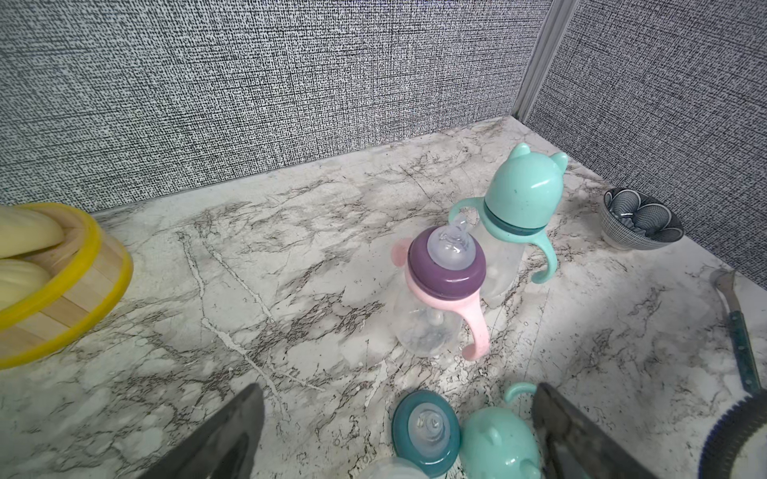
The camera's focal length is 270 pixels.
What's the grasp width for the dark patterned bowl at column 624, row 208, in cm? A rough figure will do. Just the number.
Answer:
12
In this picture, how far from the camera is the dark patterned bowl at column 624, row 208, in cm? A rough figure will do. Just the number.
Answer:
46
